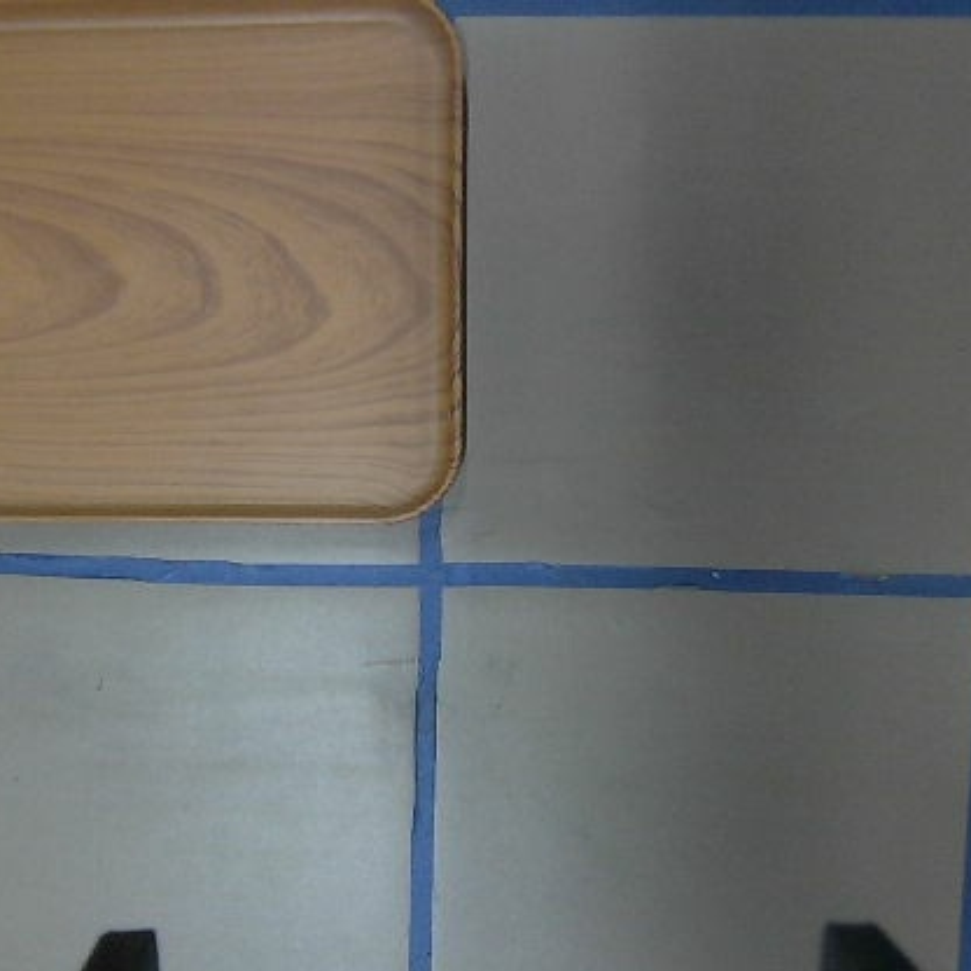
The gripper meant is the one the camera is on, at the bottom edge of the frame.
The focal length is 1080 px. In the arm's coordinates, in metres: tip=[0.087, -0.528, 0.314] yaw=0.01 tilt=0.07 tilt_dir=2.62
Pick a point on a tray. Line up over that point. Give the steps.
Tray: at (103, 257)
Where the gripper would land: (471, 643)
Gap right in the image ≈ -0.158 m
Gap up in the image ≈ 0.169 m
Image right, in the arm's axes = (cos(yaw), sin(yaw)) = (cos(0.01), sin(0.01)) = (1.000, 0.010)
Image up, in the arm's axes = (-sin(yaw), cos(yaw)) = (-0.010, 1.000)
Move = gap right · image right + gap up · image up = -0.158 · (1.000, 0.010) + 0.169 · (-0.010, 1.000) = (-0.160, 0.167) m
New position = tip + move = (0.087, -0.528) + (-0.160, 0.167) = (-0.073, -0.361) m
Distance to move = √((-0.160)² + 0.167²) = 0.231 m
Lined up already (within 0.02 m)? 0.231 ≥ 0.02, so no
